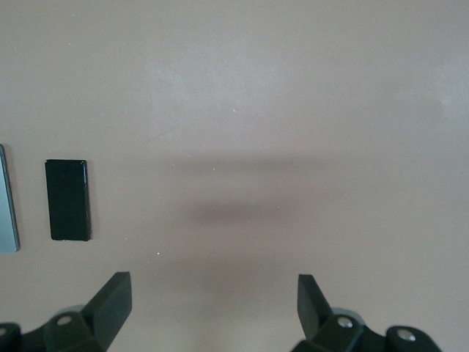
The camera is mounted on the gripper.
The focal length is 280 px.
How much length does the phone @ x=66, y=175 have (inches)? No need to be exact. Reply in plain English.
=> At its longest, the phone @ x=66, y=175 measures roughly 6 in.
